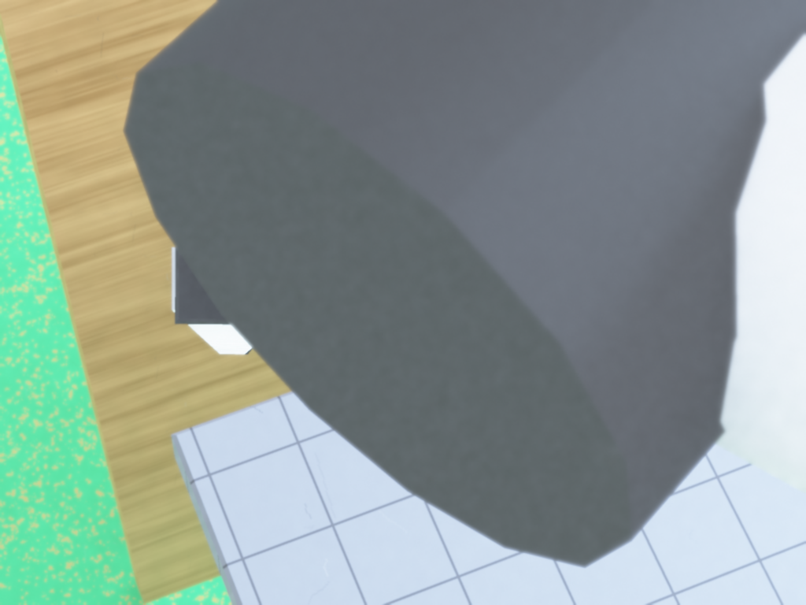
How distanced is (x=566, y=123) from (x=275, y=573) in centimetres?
62.6

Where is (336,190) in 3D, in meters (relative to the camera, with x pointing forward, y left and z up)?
(0.247, 0.008, 0.014)

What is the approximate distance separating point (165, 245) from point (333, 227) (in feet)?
2.76

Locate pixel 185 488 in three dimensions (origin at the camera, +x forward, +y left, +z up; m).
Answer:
(1.400, 0.151, -0.129)

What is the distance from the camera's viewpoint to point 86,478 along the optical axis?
1.62 m

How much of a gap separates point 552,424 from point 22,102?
2.304 feet

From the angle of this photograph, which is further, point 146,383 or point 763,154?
point 146,383

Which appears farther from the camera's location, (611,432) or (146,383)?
(146,383)

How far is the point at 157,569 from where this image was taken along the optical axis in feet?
4.98

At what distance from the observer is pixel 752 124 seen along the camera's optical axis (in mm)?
247

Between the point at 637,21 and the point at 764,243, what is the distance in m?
0.03

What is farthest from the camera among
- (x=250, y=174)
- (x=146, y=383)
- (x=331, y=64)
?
(x=146, y=383)

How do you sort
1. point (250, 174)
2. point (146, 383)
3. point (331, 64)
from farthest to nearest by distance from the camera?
point (146, 383), point (250, 174), point (331, 64)

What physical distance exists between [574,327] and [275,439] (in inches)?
25.36

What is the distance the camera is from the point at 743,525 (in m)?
0.86

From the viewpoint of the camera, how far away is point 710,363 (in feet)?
0.82

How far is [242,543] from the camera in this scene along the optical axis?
0.85 metres

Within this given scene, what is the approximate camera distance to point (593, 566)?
0.85 metres

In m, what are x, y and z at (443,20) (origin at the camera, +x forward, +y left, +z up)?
(0.242, -0.005, 0.034)

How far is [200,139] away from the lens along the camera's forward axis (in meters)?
0.27

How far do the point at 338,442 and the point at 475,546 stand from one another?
0.07 m

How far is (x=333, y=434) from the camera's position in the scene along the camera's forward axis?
87.4 centimetres
